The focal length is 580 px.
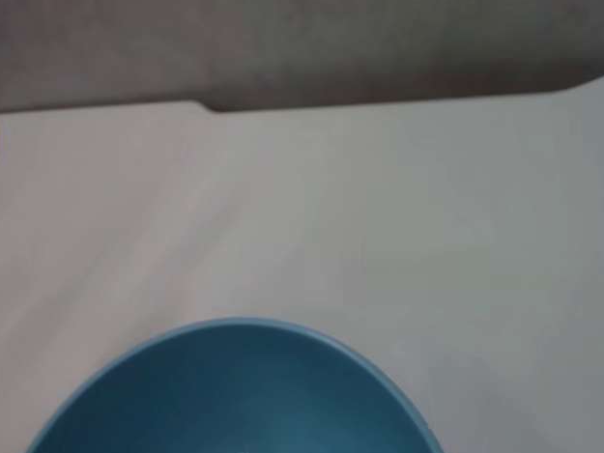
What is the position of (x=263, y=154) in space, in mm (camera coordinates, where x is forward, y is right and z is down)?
(449, -30, -56)

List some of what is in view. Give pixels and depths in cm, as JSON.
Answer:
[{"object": "bare table", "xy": [382, 210], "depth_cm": 37.8}]

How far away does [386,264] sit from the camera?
35.1 cm

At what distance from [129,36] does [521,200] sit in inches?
15.19

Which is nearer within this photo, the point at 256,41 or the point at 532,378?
the point at 532,378

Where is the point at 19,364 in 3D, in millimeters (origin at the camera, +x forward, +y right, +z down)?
(370, -176, 86)

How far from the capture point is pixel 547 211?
0.346m

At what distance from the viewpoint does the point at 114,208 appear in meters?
0.461

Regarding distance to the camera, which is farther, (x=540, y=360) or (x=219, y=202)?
(x=219, y=202)

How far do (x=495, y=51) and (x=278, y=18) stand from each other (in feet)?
0.581

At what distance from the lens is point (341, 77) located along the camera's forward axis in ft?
1.688

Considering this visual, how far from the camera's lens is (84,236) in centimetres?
44.7

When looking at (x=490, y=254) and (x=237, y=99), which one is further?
(x=237, y=99)

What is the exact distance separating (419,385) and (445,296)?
0.053m

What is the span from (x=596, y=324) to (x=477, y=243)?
0.251 feet

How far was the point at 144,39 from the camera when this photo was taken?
0.546 meters

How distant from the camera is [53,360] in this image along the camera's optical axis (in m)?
0.369

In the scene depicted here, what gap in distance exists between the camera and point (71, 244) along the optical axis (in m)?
0.444
